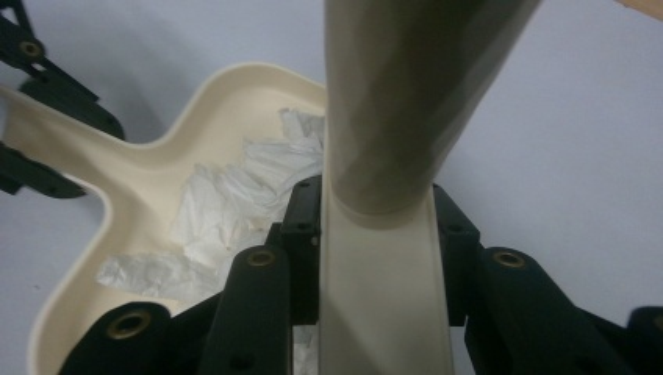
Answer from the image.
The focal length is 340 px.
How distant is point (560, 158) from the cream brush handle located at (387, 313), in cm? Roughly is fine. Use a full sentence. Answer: Taking depth into account, the cream brush handle located at (387, 313) and point (560, 158) are 17 centimeters apart.
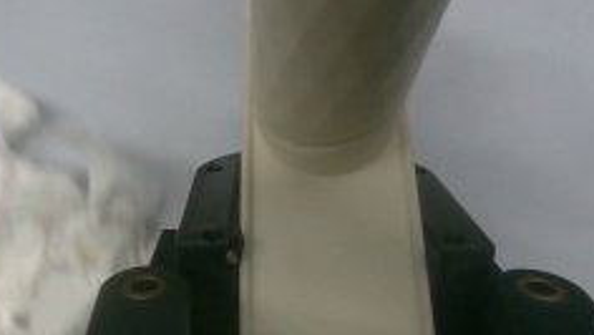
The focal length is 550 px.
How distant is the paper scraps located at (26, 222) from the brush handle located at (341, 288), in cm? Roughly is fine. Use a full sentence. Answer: Taking depth into account, the brush handle located at (341, 288) and the paper scraps located at (26, 222) are 15 centimeters apart.
